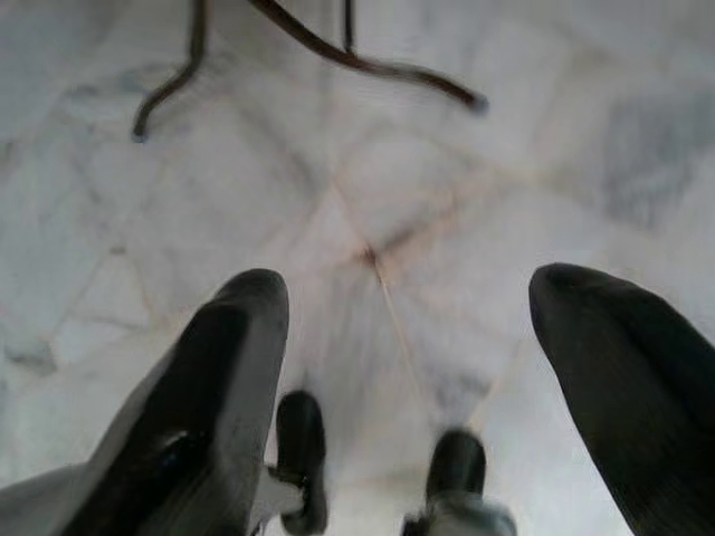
(1) The surface at (229, 75) is how far from the camera (cm)? Number only.
Solution: 85.0
(2) The surface at (393, 265) is how far from the camera (cm)? Number only.
Solution: 67.4
(3) The surface at (67, 34) is how far from the camera (cm)? Number only.
Solution: 92.6
(4) The surface at (562, 246) is how far from the camera (cm)? Number only.
Solution: 63.0
